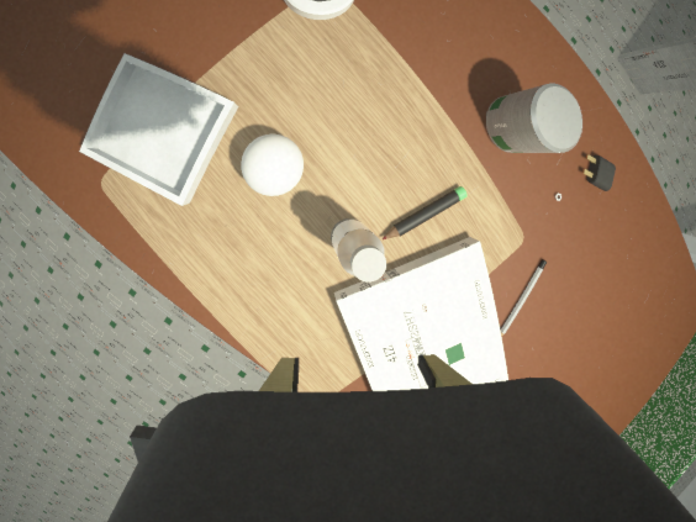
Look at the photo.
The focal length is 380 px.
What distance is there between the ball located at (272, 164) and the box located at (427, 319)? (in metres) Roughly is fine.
0.26 m.
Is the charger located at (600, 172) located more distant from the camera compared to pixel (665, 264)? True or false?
False.
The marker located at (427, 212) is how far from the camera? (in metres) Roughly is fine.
0.44 m.
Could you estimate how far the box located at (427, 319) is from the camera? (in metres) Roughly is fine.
0.46 m.
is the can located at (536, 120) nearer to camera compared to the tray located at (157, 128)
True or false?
True.
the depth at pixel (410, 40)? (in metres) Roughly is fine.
0.40 m.
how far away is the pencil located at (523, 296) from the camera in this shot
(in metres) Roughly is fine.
0.50 m.
